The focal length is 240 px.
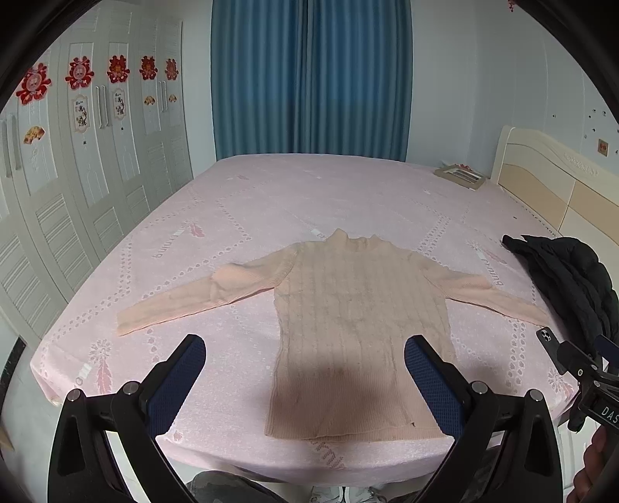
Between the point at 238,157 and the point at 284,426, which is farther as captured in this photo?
the point at 238,157

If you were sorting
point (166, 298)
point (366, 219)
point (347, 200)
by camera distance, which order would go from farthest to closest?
1. point (347, 200)
2. point (366, 219)
3. point (166, 298)

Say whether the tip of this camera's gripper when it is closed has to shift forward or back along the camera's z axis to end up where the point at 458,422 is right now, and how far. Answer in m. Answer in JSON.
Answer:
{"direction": "back", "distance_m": 0.073}

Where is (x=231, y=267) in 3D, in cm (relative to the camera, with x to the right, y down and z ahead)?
(-17.4, -0.4, 54.5)

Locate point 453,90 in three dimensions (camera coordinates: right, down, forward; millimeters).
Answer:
(1475, -1775, 1510)

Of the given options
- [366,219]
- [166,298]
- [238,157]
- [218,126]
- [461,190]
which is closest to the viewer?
[166,298]

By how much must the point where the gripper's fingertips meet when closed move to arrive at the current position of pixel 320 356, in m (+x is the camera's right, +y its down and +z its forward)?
(0.025, 0.110, 0.246)

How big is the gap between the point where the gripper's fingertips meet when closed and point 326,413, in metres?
0.245

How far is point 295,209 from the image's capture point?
836 mm

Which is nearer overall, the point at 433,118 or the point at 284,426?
the point at 284,426

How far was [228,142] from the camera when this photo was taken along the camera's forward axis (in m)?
2.068

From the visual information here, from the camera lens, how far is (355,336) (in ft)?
1.328

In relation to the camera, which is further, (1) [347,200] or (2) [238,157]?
(2) [238,157]

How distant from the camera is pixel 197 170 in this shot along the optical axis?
7.631 ft

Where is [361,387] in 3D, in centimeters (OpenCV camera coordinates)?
(8.6, 18.4, 33.1)

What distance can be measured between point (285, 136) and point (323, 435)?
7.606ft

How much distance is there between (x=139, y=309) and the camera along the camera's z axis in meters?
0.444

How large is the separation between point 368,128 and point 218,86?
1.513m

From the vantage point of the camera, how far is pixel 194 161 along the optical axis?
88.71 inches

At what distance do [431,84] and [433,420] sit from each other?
2589mm

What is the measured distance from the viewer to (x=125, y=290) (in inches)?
19.55

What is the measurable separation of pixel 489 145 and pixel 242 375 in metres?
2.547

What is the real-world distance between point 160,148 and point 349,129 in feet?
5.829

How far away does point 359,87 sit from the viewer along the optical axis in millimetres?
1673

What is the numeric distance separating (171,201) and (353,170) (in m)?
1.001

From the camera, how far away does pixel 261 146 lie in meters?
2.101

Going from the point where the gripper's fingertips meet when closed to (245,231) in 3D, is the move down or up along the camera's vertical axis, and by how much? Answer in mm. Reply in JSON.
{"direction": "up", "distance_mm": 151}
